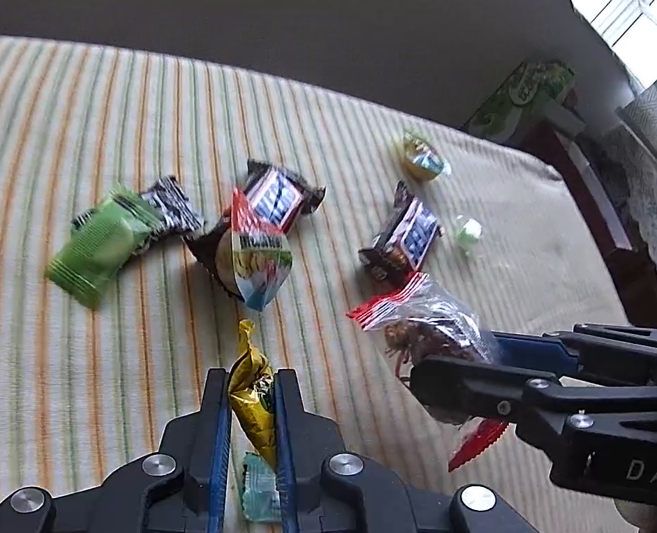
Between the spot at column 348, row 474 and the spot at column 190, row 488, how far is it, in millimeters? A string stretched from the spot at column 190, row 488 to the spot at column 348, row 474 would measure 30 mm.
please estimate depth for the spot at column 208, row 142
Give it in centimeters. The range from the camera to the spot at column 208, row 142 is 20.5 cm.
